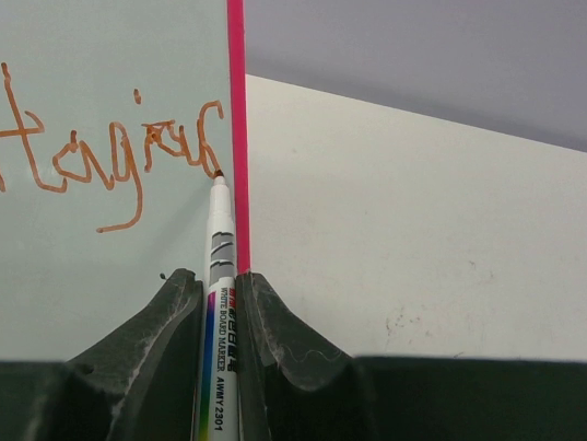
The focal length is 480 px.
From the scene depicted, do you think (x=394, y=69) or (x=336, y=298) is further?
(x=394, y=69)

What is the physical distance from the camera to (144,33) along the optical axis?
16.6 cm

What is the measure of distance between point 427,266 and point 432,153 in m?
0.133

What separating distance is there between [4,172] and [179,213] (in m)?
0.071

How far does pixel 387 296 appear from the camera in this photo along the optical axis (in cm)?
38.6

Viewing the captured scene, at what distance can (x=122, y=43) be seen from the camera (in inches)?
6.50

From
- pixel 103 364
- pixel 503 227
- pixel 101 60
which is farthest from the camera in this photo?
pixel 503 227

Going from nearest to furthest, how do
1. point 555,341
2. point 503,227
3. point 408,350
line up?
point 408,350 → point 555,341 → point 503,227

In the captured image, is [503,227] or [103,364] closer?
[103,364]

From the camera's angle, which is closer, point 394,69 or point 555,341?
point 555,341

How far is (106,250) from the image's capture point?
0.652 ft

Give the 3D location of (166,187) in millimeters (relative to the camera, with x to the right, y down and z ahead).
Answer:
(-53, -14, 193)

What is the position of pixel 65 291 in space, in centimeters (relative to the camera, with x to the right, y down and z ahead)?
(-10.5, 3.3, 20.7)

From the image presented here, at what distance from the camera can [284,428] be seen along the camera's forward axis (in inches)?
1.86

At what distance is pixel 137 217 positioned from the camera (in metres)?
0.195

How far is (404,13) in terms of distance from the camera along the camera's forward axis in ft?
1.484

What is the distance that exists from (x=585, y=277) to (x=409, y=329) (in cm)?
16.9

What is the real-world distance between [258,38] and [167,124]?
353 millimetres

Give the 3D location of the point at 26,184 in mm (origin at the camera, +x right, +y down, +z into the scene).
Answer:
(-106, -14, 176)

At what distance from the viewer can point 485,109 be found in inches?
20.61

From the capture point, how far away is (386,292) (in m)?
0.387

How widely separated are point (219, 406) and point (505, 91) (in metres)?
0.486

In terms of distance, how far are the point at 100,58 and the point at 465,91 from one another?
42.8 cm
